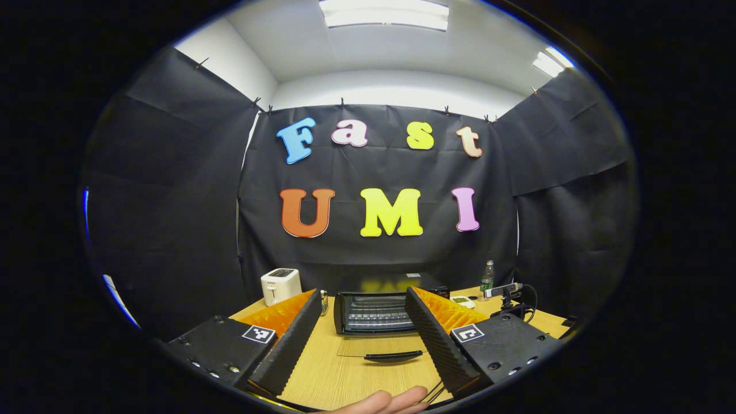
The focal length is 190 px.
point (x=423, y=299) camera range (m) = 0.120
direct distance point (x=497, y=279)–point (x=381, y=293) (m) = 0.925
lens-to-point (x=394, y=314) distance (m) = 0.521
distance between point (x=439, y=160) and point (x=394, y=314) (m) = 0.974
